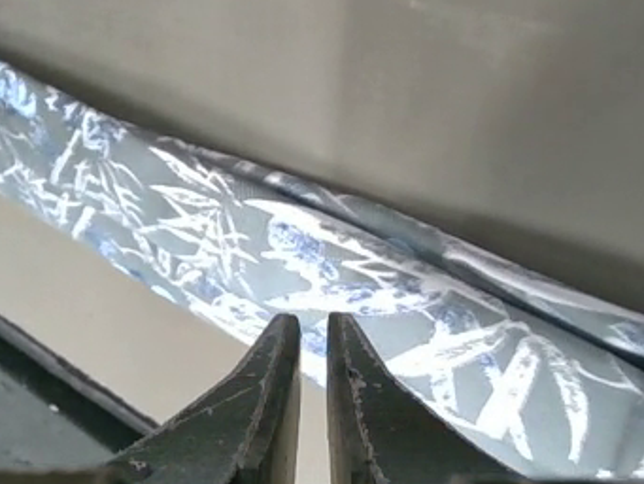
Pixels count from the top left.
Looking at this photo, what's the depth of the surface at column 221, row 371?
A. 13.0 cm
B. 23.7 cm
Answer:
B.
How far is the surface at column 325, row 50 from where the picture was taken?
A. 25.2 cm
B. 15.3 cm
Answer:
B.
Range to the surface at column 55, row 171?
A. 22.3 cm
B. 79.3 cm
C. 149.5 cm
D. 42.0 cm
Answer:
A.
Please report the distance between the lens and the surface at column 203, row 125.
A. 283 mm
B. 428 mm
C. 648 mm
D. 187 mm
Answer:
D.
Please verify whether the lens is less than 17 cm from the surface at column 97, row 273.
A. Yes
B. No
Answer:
B.
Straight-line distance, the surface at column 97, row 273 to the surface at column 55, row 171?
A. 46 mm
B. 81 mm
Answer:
A.
